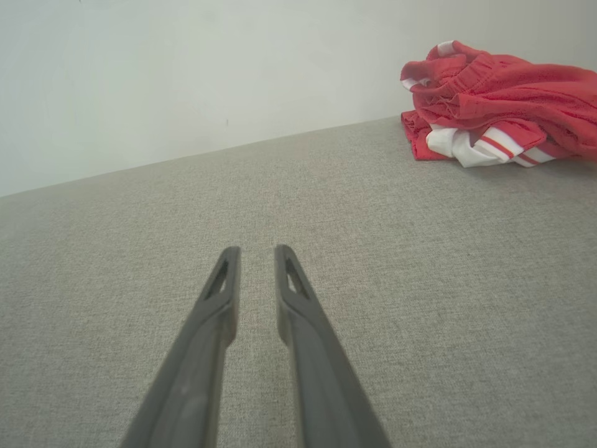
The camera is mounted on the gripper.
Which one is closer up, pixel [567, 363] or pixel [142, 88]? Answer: Pixel [567, 363].
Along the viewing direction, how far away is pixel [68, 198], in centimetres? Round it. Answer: ~35 cm.
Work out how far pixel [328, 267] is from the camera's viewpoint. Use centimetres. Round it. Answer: ~21 cm.
